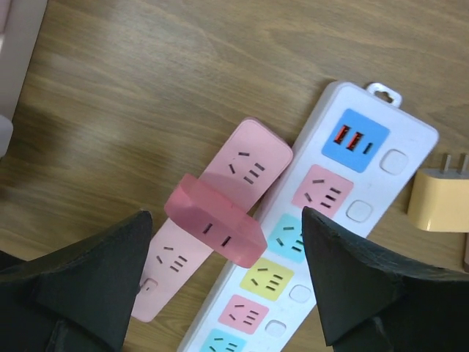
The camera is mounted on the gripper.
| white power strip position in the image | (344, 198) |
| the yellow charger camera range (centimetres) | 20.3 |
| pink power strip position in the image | (250, 165) |
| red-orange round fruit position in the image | red-orange round fruit not visible |
